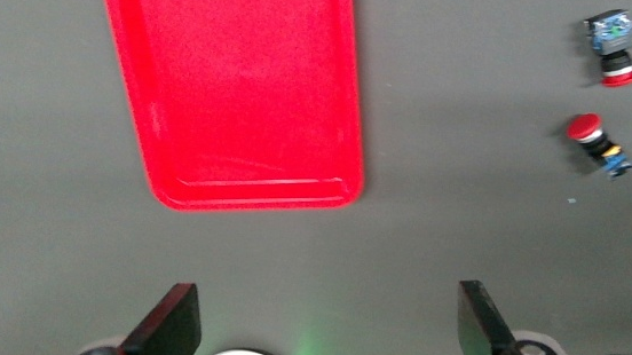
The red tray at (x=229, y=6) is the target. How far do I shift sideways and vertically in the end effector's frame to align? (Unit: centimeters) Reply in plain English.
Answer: It's 13.5 cm left and 18.6 cm up.
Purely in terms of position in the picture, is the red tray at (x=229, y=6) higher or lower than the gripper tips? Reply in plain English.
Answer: In the picture, the red tray at (x=229, y=6) appears higher than the gripper tips.
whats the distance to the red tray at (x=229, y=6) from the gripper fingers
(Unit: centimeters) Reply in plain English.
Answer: Approximately 41.7 cm.
